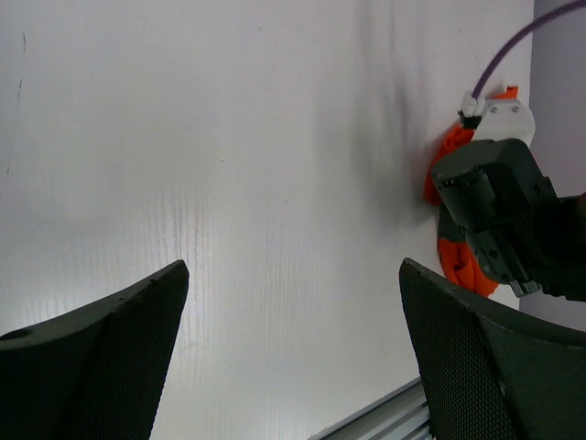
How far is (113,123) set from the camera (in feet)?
0.726

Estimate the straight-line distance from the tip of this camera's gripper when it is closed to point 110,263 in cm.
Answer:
13.7

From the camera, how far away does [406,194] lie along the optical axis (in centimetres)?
42.7

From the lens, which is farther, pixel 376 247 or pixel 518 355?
pixel 376 247

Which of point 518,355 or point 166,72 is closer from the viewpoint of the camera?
point 518,355

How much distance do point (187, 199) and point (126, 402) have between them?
0.175m

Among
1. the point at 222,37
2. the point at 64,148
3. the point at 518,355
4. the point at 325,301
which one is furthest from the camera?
the point at 325,301

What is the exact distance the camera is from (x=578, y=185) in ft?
2.217

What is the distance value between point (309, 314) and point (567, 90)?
0.715 metres

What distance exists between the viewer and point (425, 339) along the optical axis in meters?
0.118

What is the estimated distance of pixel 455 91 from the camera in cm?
49.1

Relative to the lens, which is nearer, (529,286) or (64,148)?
(64,148)

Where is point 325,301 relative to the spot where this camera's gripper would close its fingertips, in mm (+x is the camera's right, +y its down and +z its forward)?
(34, 62, 202)

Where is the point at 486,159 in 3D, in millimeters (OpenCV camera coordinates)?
(151, -47, 274)

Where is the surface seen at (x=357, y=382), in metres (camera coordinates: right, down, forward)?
(0.072, 0.181, 0.393)

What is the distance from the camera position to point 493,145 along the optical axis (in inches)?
11.26

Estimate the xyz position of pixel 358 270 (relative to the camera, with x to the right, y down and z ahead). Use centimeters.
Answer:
(7.0, 5.4, 38.0)

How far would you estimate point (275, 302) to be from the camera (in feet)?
1.021

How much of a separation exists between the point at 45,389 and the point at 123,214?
7.05 inches

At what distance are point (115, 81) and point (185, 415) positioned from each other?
0.239m

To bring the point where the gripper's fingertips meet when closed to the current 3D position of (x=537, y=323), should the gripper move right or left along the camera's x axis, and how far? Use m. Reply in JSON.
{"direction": "right", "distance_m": 0.059}

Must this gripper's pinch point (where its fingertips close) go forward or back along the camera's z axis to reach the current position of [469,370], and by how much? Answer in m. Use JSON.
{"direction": "back", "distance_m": 0.061}

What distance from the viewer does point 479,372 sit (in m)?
0.083

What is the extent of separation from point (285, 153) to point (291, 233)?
0.070 metres

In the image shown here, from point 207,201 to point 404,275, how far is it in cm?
16.9

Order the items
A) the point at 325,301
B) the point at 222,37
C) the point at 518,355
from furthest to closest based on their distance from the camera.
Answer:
1. the point at 325,301
2. the point at 222,37
3. the point at 518,355

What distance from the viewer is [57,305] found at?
208 mm
